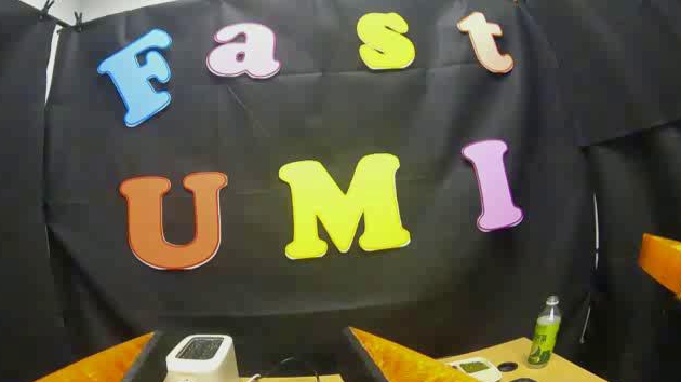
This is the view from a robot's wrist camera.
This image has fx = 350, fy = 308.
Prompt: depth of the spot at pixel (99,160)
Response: It's about 31.6 in away.

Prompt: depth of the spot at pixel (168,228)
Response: It's about 32.6 in away.

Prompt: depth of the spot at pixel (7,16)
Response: It's about 21.3 in away.

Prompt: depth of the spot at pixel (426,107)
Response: It's about 39.5 in away.

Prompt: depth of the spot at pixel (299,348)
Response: It's about 32.9 in away.

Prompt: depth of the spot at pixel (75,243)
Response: It's about 29.2 in away.

